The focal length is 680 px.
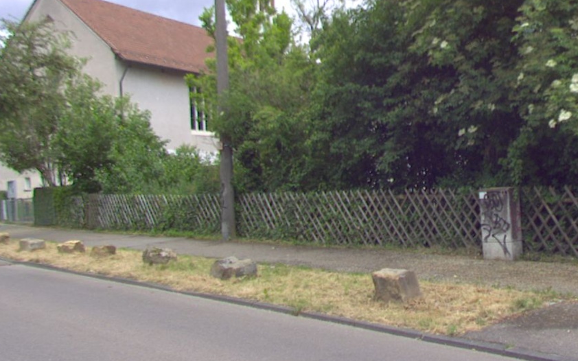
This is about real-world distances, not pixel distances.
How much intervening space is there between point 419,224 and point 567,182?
9.99 ft

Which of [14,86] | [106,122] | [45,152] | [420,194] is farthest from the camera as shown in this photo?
[45,152]

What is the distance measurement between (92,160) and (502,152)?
1754 cm

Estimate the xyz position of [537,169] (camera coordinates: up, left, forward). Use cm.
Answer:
(18, -412, 1089)

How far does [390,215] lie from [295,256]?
6.77 ft

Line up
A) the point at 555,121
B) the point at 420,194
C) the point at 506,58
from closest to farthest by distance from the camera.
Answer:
the point at 555,121
the point at 506,58
the point at 420,194

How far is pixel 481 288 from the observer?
830 centimetres

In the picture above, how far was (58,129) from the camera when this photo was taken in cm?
2853

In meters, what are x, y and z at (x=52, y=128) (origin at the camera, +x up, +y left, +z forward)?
(1.91, 8.81, 28.35)

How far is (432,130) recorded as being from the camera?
12.9 metres

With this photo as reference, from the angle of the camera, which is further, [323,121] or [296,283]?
[323,121]

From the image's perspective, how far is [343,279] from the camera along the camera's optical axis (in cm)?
989

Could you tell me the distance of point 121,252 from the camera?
1679cm

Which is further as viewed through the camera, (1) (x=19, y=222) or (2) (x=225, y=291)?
(1) (x=19, y=222)

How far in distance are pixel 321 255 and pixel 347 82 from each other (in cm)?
339

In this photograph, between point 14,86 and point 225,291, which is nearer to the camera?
point 225,291

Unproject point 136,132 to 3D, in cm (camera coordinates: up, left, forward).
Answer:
(174, 550, 2685)

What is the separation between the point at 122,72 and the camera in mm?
47037

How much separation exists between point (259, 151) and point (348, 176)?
2895 millimetres

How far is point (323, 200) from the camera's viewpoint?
14968mm

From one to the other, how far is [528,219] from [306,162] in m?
6.26

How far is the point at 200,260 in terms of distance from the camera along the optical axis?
14.0 metres

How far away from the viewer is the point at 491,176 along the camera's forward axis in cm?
1159
